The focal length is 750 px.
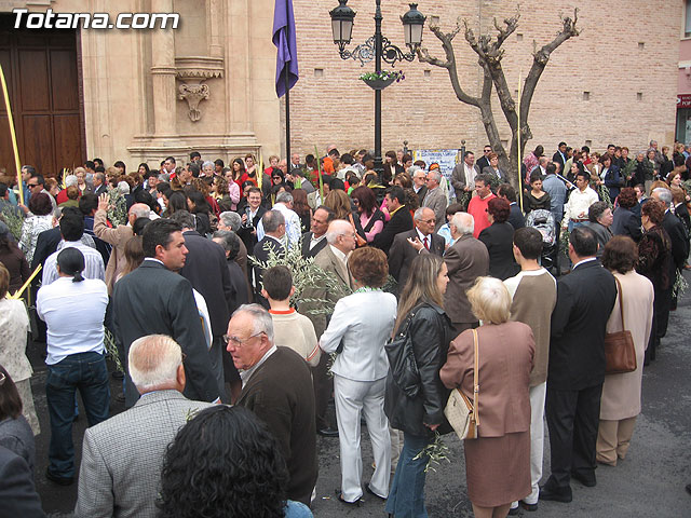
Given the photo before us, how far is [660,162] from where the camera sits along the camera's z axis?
23.5m

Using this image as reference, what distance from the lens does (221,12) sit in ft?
55.2

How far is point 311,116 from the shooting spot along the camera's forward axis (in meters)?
21.0

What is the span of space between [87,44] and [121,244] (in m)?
10.3

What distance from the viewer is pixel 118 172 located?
525 inches

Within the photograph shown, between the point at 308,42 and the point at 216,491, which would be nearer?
the point at 216,491

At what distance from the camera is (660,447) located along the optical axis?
6.37 meters

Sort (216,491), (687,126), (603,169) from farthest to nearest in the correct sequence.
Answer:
(687,126) → (603,169) → (216,491)

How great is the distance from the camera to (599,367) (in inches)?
213

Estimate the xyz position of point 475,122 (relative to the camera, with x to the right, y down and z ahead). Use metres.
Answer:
(4.20, -4.41, 24.09)

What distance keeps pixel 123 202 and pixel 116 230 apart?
2.24 meters

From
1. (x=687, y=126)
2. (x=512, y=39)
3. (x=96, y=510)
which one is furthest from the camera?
(x=687, y=126)

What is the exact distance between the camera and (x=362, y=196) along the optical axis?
29.1 feet

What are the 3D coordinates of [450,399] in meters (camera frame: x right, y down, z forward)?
(0.63, 0.84, 4.45)

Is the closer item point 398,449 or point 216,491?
point 216,491

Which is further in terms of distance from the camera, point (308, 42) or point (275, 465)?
point (308, 42)

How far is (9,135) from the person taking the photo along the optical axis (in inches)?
669

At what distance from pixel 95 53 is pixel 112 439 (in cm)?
1481

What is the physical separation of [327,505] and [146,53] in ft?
43.8

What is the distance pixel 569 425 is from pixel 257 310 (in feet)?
9.00

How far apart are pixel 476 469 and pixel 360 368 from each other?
3.43 ft

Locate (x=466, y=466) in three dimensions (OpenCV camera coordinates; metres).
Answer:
(0.74, 1.26, 4.53)

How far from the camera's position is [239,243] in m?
6.69
